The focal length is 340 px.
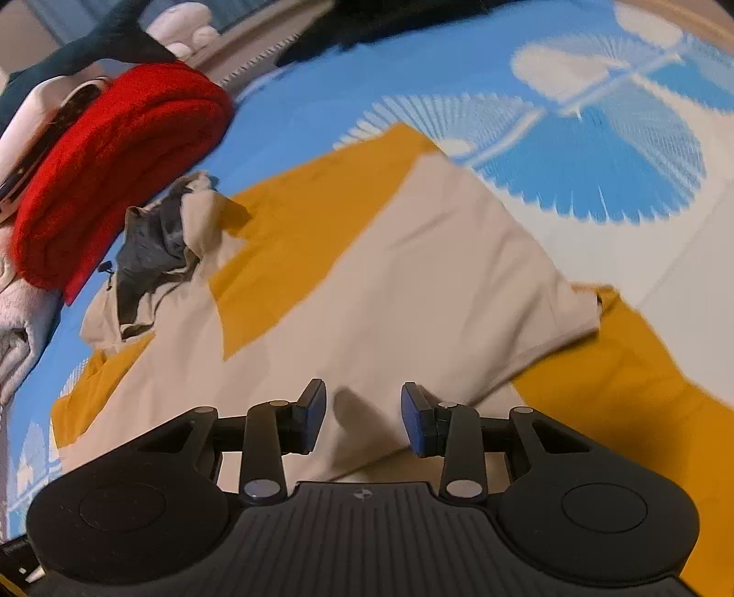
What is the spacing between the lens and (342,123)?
388 millimetres

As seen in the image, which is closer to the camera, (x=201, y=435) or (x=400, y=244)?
(x=201, y=435)

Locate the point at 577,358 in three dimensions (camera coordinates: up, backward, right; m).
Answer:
(-0.027, -0.158, 0.113)

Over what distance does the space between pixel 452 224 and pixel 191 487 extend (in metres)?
0.18

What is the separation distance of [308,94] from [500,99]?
0.34 meters

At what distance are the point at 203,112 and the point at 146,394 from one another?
49.8 cm

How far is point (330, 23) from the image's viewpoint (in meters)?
0.60

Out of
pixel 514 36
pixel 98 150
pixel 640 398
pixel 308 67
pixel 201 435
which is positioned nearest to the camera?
pixel 201 435

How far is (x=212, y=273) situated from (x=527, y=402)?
0.29 m

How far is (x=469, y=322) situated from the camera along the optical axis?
0.551 feet

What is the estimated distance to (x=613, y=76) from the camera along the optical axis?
25.4cm

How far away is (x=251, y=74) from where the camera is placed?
29.15 inches

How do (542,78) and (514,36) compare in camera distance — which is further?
(514,36)

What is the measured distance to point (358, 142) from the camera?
13.02 inches

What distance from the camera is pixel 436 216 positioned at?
0.657 feet

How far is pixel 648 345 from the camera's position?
0.459 feet

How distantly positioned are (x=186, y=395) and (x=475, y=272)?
0.25 m

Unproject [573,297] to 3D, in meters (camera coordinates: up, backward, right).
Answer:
(0.006, -0.158, 0.109)

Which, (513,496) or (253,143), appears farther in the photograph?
(253,143)

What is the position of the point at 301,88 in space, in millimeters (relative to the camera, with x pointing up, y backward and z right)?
(398, -524, -118)

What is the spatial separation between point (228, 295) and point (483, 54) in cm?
45.1

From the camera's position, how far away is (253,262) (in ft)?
0.95

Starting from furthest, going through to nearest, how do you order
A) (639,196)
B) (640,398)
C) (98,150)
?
(98,150), (639,196), (640,398)
